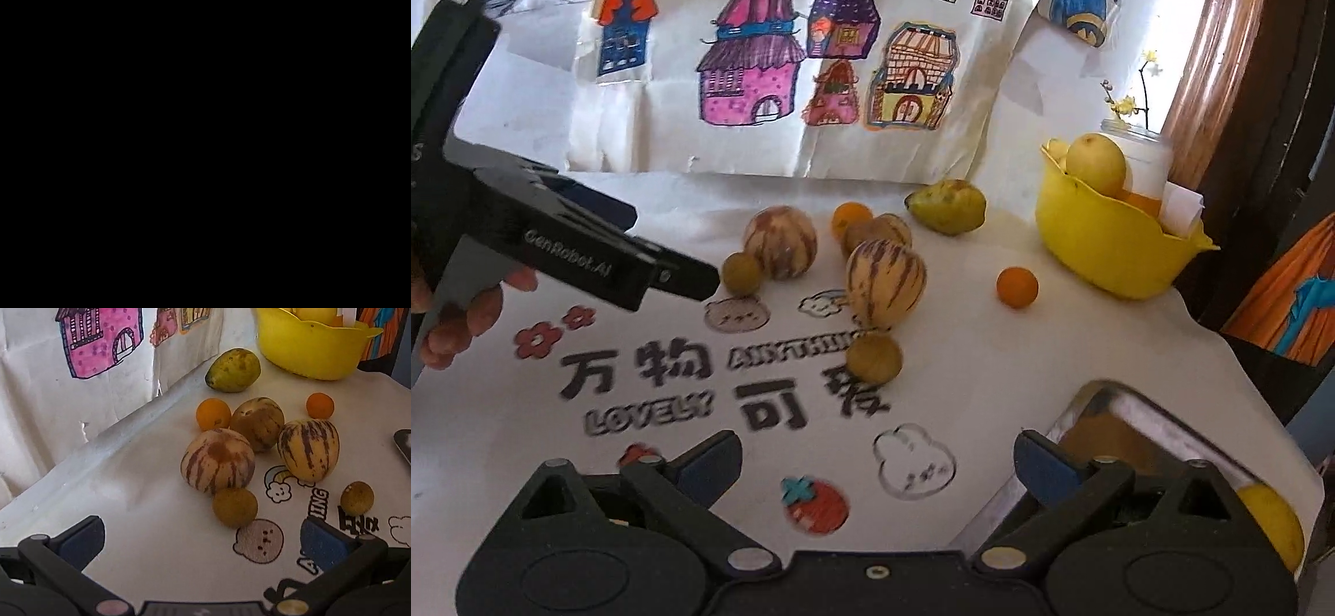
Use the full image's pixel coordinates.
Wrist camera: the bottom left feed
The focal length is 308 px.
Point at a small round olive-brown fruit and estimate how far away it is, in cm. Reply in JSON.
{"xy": [235, 507], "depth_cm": 19.1}
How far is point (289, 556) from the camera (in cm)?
18.3
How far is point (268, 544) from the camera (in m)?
0.190
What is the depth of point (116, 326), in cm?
19.3
